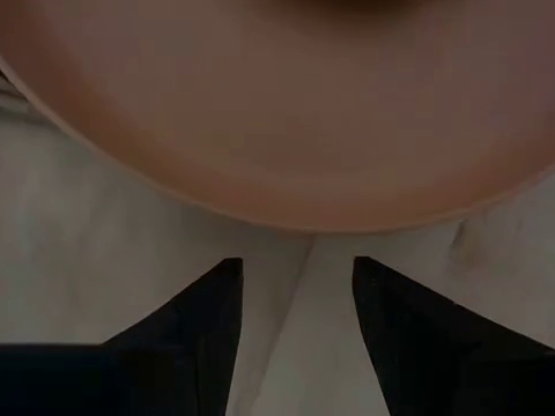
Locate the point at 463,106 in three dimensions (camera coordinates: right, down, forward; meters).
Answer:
(0.055, -0.030, 0.111)

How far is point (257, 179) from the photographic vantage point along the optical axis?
10.3cm

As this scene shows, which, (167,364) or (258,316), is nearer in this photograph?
(167,364)

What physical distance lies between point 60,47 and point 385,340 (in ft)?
0.358

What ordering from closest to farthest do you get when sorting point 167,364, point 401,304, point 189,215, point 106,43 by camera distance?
point 167,364, point 401,304, point 106,43, point 189,215

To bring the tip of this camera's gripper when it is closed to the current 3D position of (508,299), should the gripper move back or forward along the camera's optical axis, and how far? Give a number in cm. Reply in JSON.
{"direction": "forward", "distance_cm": 2.7}

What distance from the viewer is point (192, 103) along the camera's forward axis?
104mm

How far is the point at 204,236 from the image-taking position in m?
0.121

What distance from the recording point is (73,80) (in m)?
0.094

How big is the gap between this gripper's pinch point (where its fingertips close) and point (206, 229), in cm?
3.6

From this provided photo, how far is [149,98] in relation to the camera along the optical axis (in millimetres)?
101

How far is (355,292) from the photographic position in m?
0.104

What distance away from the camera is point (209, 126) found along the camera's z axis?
10.4cm

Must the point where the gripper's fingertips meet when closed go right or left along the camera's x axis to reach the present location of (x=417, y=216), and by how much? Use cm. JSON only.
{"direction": "right", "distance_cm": 2.7}

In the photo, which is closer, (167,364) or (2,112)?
(167,364)

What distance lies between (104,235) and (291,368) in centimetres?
7.7

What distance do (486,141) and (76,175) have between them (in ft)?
0.402

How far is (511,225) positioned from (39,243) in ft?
0.523

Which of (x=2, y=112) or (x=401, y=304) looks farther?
(x=2, y=112)

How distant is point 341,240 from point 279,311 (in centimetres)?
3.2

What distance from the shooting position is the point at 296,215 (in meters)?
0.093

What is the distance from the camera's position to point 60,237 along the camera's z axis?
116mm

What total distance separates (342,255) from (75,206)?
8.8 cm

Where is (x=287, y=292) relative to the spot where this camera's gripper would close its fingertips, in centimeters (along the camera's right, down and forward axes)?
(-0.5, 0.9, 1.7)

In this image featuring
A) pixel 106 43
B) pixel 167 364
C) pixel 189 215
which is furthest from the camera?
pixel 189 215

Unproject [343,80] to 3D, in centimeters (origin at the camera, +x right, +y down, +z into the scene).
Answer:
(1.9, -3.7, 10.9)

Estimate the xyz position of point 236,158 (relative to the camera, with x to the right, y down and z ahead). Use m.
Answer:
(-0.012, -0.014, 0.105)
